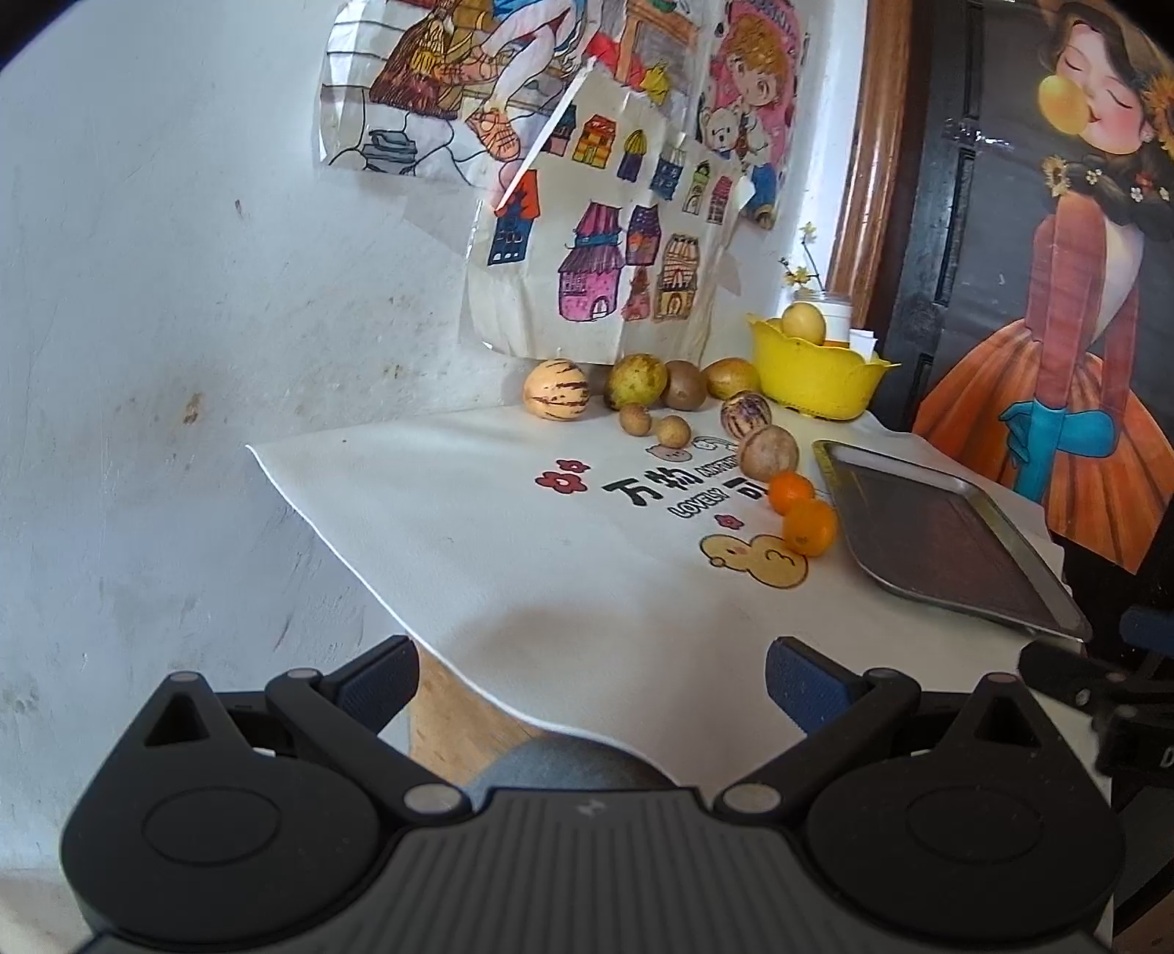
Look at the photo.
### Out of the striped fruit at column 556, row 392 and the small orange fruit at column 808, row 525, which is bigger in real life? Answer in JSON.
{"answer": "striped fruit"}

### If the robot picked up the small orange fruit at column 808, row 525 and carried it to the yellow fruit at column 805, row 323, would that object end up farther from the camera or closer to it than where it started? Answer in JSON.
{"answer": "farther"}

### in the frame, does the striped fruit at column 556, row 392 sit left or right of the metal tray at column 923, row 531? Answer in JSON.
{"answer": "left"}

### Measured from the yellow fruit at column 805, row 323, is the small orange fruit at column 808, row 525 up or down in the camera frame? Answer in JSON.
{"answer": "down"}

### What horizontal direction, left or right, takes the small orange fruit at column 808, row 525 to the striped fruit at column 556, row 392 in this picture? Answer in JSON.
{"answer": "left"}

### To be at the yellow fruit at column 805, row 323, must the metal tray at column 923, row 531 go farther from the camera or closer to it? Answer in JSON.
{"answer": "farther"}

